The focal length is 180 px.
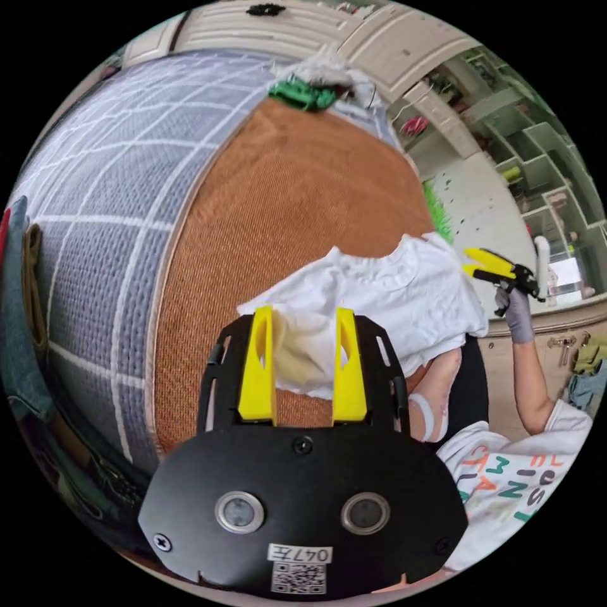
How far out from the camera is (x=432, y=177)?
57.36 inches

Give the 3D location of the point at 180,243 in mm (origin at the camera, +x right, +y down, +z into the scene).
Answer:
(-194, -102, 222)

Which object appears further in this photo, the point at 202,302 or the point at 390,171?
the point at 390,171

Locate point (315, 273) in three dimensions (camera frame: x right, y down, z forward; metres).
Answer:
(0.015, -0.062, 0.301)

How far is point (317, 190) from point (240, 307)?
30.6 cm

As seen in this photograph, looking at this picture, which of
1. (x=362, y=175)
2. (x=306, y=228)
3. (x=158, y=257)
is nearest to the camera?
(x=158, y=257)

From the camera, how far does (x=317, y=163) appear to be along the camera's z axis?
14.26 inches

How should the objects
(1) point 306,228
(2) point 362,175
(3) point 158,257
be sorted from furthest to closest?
1. (2) point 362,175
2. (1) point 306,228
3. (3) point 158,257

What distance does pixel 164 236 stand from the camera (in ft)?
0.694

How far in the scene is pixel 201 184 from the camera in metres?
0.244

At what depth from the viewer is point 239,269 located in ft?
0.835

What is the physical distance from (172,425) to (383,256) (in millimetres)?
515

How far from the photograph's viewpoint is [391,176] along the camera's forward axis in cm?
50.2

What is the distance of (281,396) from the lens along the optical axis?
248 mm

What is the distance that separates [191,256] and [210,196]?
0.396 feet

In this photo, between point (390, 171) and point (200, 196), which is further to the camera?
point (390, 171)

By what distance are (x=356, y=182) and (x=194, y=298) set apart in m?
0.483

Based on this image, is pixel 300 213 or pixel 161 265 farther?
pixel 300 213

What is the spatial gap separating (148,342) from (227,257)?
17.2cm

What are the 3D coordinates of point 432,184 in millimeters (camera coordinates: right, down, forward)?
(1508, -1486, 1480)

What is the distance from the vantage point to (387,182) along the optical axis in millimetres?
477

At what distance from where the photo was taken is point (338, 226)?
1.135 ft

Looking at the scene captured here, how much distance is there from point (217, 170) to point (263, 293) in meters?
0.274
